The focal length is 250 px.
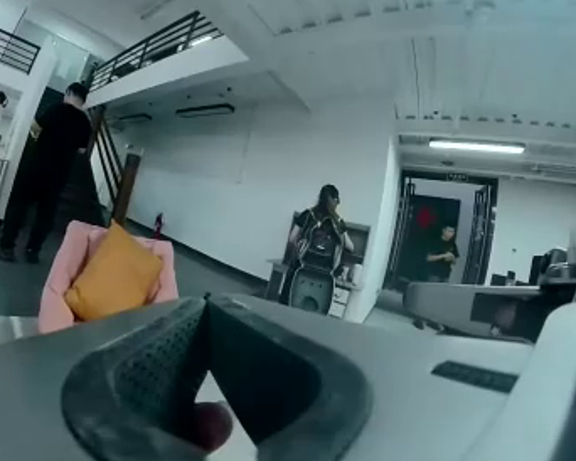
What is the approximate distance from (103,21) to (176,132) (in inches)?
169.54

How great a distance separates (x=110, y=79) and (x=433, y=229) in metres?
7.678

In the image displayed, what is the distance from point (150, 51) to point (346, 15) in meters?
3.489

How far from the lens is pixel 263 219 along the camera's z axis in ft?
11.174

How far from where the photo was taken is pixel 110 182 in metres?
3.070

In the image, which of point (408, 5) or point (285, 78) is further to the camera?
point (285, 78)

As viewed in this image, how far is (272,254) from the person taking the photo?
130.80 inches

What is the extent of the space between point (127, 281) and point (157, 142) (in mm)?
4415

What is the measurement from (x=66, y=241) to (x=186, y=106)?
3.775 meters

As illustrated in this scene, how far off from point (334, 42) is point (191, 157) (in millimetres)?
3109

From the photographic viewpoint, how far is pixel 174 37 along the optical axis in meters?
2.949

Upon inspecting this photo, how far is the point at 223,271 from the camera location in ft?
11.552

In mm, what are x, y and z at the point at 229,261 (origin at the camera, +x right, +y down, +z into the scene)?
(-792, 454, 3574)

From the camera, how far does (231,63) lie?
2165 millimetres

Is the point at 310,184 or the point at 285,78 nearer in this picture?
the point at 285,78

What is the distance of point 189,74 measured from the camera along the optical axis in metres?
2.447

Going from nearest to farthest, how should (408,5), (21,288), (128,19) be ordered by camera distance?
(21,288), (408,5), (128,19)

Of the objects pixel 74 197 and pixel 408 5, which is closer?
pixel 408 5

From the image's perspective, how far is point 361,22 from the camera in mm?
1663

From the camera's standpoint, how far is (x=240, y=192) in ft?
11.805

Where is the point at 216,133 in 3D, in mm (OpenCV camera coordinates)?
(-1129, -1593, 3878)

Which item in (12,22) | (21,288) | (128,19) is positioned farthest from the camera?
(128,19)

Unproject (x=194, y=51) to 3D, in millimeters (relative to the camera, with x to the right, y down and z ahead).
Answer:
(-1023, -2182, 2452)
